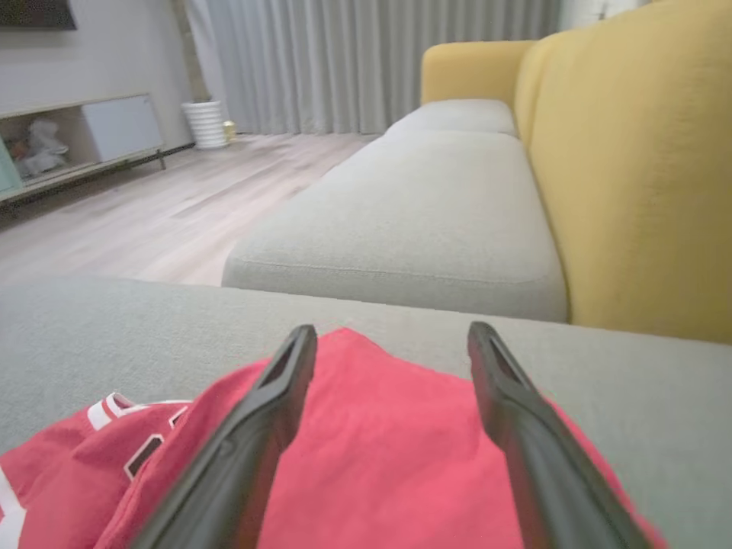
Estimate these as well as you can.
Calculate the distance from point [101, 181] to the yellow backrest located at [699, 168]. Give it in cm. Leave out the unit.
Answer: 314.7
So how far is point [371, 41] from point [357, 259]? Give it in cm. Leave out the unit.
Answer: 339.4
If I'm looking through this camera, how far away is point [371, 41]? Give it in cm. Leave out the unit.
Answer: 334.7
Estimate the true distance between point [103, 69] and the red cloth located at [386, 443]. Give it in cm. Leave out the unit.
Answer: 336.3
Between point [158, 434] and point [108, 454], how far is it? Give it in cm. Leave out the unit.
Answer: 2.7
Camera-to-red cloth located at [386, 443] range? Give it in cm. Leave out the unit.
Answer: 19.8
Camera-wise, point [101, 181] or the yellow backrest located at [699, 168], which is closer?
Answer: yellow backrest located at [699, 168]
